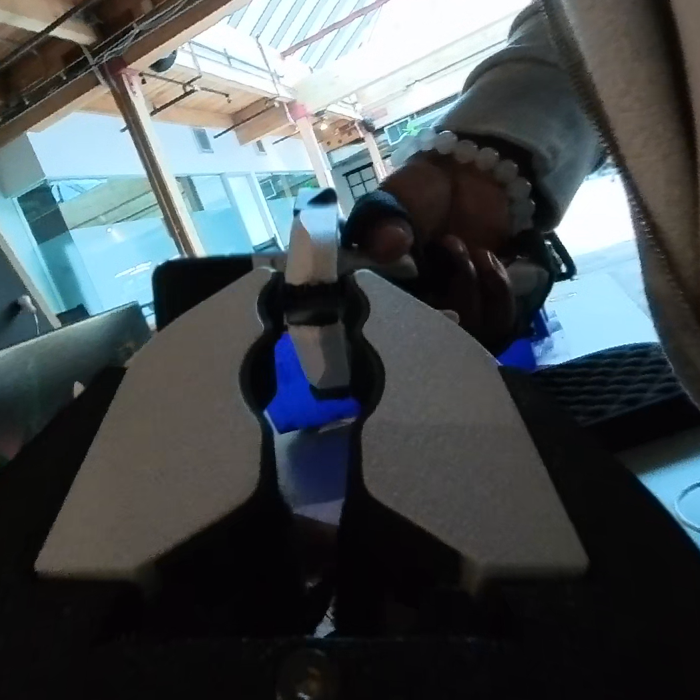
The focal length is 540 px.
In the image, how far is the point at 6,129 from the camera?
456.8cm

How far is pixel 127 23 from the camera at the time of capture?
3956 mm

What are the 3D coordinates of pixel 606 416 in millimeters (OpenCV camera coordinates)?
(155, 38, 347)

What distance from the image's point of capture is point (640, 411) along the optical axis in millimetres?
341

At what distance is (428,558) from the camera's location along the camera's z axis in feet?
0.227

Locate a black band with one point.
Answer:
[311,298]

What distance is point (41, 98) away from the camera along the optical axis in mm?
4393

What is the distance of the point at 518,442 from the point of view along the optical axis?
83 millimetres

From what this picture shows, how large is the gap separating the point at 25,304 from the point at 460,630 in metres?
0.524

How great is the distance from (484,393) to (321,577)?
0.711 feet

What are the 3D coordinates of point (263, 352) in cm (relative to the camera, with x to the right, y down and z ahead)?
(-1.7, 0.0, 10.1)

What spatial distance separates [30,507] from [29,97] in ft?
18.539

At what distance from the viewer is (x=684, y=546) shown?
0.231 ft

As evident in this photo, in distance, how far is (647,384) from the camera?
1.211ft
